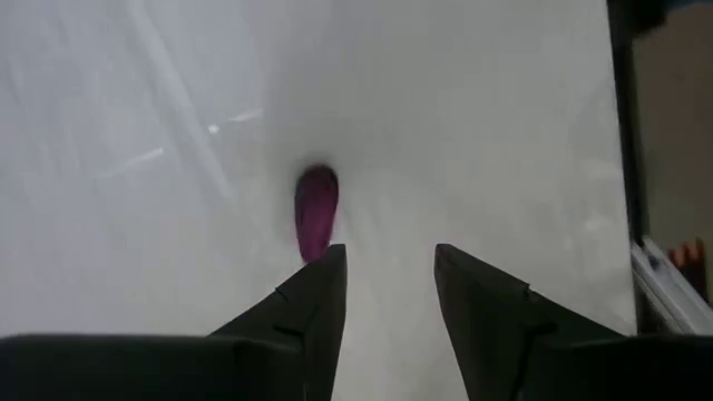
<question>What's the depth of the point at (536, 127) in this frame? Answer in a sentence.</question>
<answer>The point at (536, 127) sits 21.4 centimeters from the camera.</answer>
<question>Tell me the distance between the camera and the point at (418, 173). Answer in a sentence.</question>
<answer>The depth of the point at (418, 173) is 21.0 centimeters.</answer>
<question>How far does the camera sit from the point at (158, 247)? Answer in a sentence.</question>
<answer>The distance between the camera and the point at (158, 247) comes out to 19.7 centimeters.</answer>
